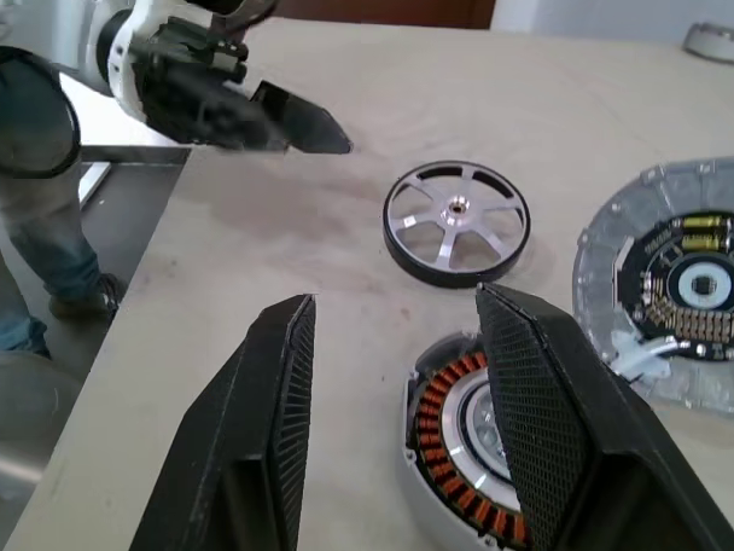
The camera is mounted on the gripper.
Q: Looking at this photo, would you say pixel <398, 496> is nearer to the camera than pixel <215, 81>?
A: yes
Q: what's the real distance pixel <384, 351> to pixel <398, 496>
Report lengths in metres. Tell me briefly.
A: Roughly 0.070 m in a straight line.
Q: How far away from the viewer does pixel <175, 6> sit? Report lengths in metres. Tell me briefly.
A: Maybe 0.252 m.
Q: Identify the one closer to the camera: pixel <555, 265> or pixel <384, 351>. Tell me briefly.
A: Should be pixel <384, 351>.
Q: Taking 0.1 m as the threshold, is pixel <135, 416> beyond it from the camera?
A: yes
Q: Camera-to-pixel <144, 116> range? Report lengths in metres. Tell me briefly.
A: I'd estimate 0.261 m.
